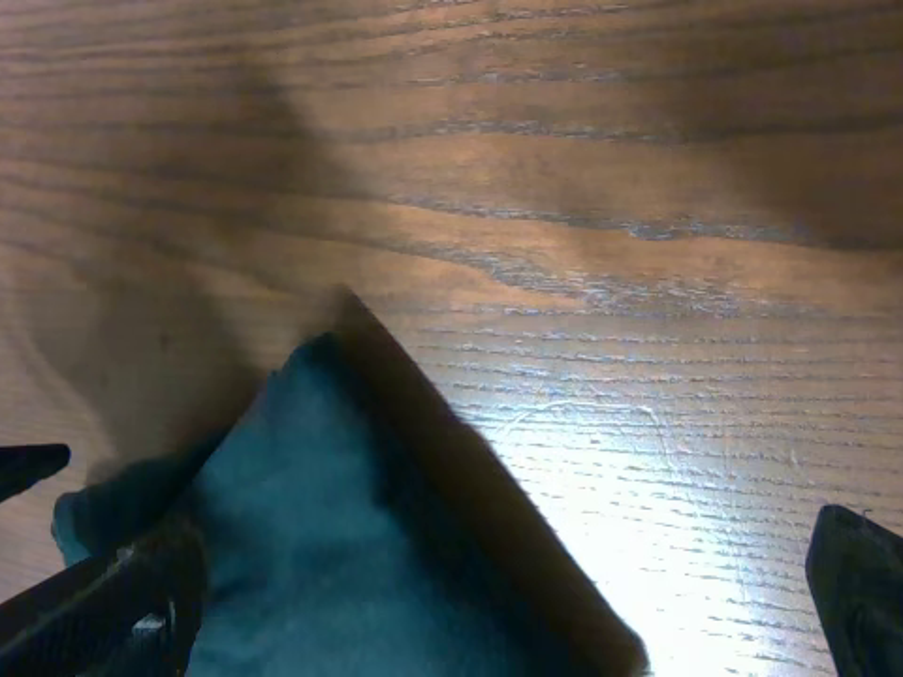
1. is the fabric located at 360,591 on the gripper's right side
No.
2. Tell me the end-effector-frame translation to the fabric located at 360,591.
Left: 44 mm / down: 77 mm / forward: 65 mm.
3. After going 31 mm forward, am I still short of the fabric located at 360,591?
Yes.
